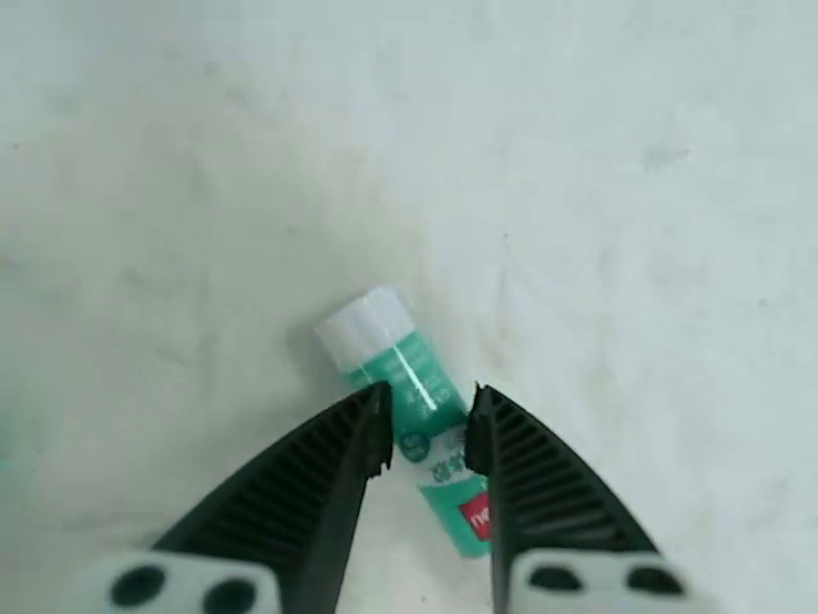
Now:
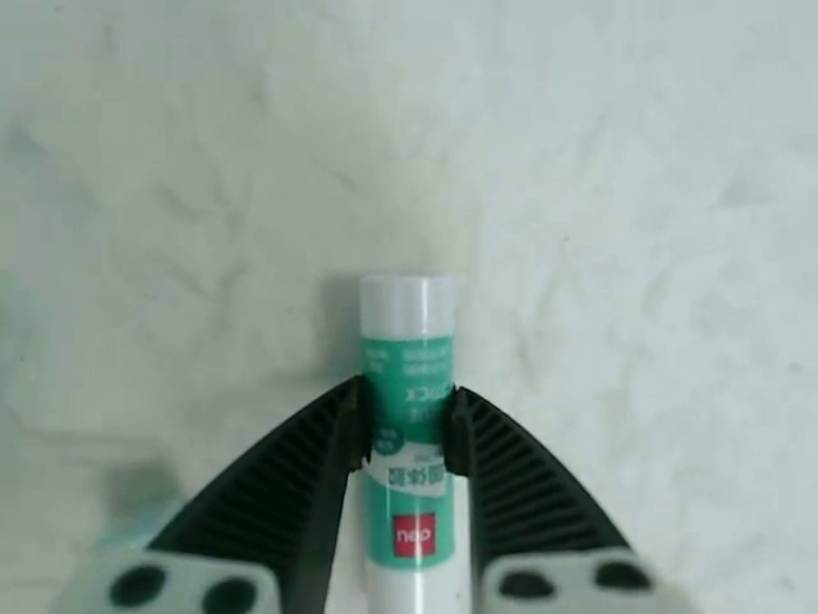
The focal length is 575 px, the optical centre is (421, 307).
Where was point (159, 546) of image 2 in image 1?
on the gripper
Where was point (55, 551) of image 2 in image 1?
out of view
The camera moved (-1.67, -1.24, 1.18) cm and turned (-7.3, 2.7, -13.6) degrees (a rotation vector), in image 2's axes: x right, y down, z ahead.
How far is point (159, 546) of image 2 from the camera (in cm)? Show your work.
Same point in image 1: it moves with the camera, so can't triangulate
Depth ≈ 8.8 cm
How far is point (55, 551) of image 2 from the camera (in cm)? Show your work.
Same point in image 1: out of view, so can't triangulate
Depth ≈ 15.5 cm
